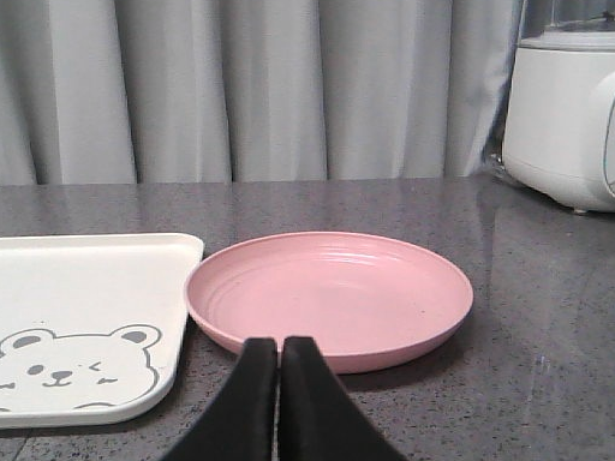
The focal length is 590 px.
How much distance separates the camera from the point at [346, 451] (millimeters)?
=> 77 mm.
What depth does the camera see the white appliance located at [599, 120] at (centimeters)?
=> 58 cm.
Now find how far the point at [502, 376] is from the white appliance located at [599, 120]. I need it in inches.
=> 13 in.
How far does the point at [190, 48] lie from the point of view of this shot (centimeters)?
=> 75 cm.
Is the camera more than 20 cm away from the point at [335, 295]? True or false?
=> True.
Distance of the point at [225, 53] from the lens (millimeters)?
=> 756 mm.
